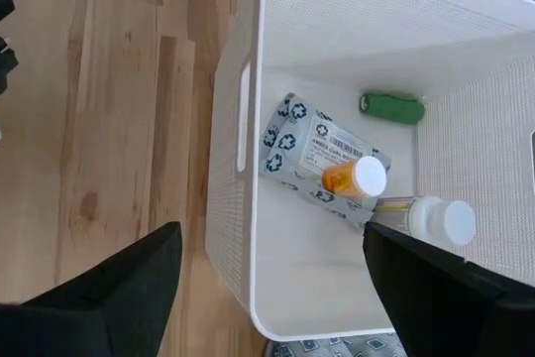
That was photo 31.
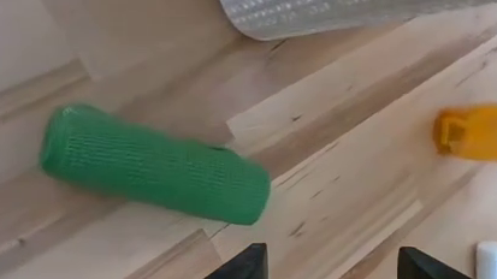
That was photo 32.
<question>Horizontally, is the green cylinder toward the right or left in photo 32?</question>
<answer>left</answer>
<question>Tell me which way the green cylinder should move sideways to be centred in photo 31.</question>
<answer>left</answer>
